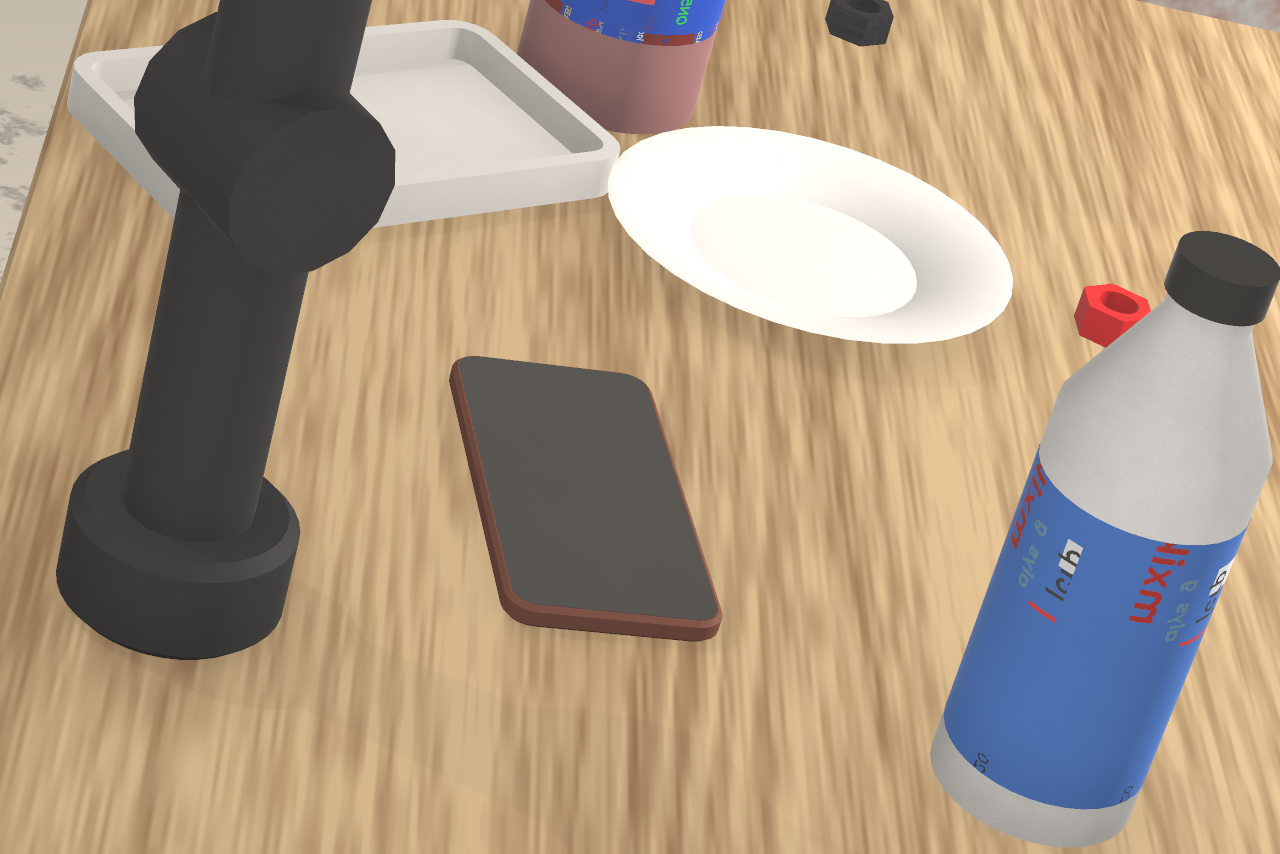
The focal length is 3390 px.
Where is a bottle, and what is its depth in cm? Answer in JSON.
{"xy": [1115, 560], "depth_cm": 96.8}
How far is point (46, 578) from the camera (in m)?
1.011
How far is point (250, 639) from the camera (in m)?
0.998
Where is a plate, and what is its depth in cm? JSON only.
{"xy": [810, 234], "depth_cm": 131.2}
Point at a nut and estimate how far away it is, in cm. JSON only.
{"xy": [860, 21], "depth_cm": 147.9}
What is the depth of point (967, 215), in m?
1.335
